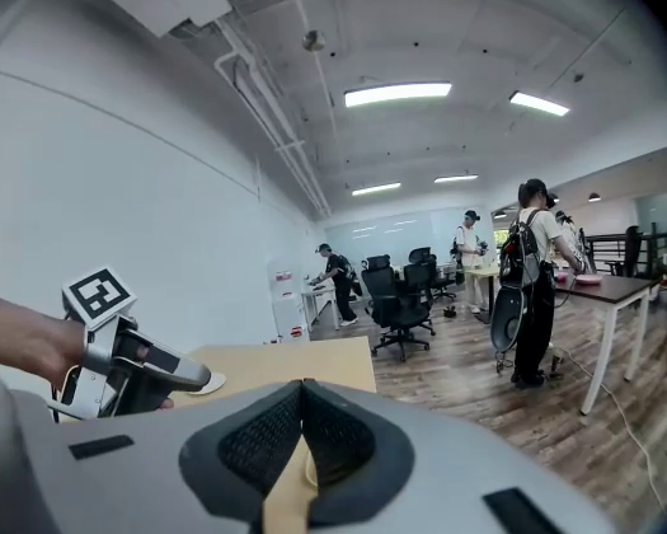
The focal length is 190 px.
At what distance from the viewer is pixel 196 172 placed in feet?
3.61

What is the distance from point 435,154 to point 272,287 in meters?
4.91

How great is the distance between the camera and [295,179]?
11.943 ft

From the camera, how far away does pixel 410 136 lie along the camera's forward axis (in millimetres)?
3615

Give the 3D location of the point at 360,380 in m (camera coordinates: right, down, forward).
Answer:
(0.088, 0.339, 0.523)

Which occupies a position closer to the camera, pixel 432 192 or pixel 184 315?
pixel 184 315

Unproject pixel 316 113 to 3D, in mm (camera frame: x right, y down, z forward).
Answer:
(-194, -2436, 2639)

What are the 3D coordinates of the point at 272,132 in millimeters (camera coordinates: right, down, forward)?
(-614, -1466, 1801)

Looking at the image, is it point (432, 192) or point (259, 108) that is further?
point (432, 192)

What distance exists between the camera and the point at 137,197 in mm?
649

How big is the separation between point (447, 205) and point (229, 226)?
5393mm

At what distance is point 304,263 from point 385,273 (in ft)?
5.49

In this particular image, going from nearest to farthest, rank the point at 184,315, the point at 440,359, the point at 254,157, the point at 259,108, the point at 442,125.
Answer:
the point at 184,315 → the point at 259,108 → the point at 440,359 → the point at 254,157 → the point at 442,125

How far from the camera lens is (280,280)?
2.05 meters

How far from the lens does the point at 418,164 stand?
4.52 metres

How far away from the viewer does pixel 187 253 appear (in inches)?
38.06

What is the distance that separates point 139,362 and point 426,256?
2.49 metres

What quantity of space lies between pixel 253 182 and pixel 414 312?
2354 millimetres

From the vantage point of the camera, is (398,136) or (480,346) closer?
(480,346)

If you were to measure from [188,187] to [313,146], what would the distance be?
125.00 inches

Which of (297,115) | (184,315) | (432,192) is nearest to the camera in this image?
(184,315)

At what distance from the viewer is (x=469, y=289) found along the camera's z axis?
2770 mm

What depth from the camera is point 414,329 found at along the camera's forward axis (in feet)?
8.36
